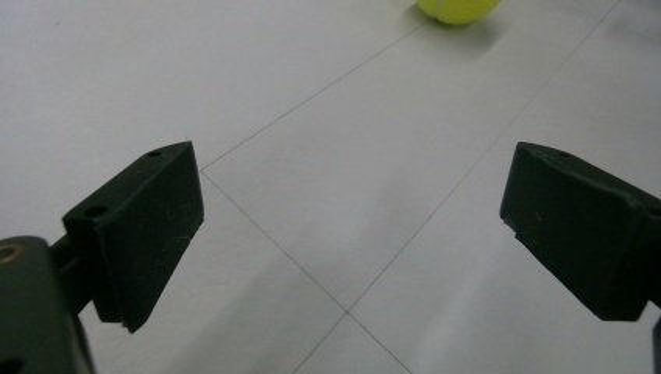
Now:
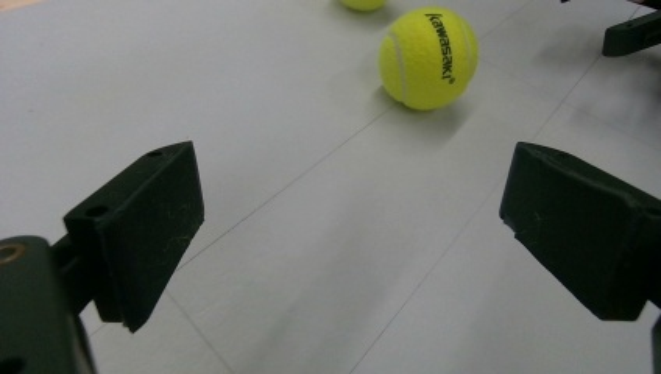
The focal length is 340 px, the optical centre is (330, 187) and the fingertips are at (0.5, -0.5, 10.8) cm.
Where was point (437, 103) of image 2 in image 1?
[472, 17]
